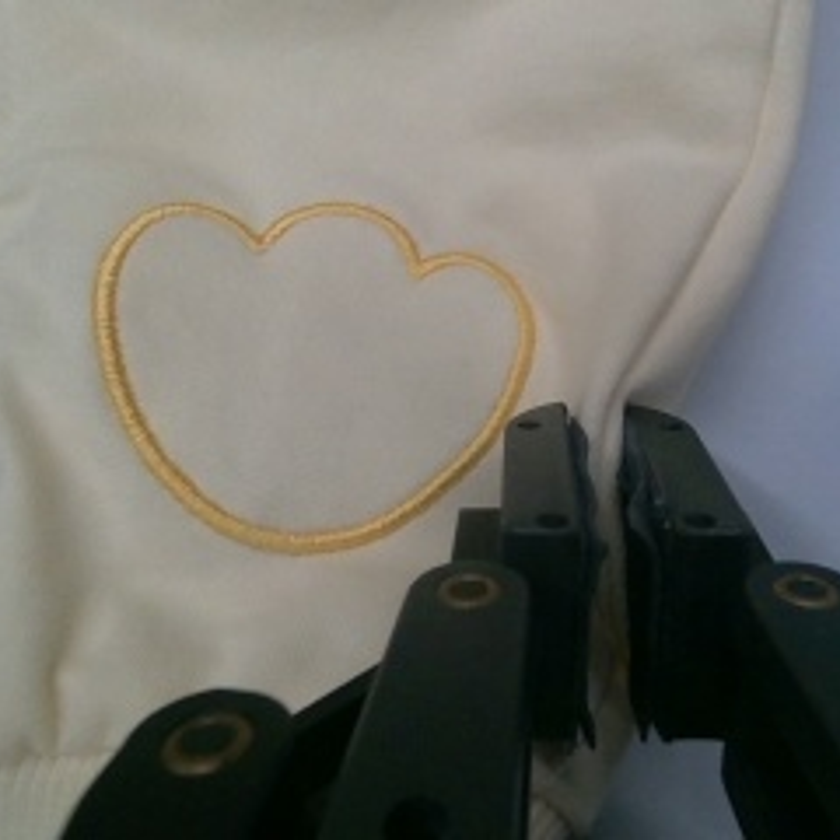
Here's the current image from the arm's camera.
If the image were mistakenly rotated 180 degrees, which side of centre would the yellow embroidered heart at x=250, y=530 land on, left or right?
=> right
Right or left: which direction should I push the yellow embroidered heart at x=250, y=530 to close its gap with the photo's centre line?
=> right
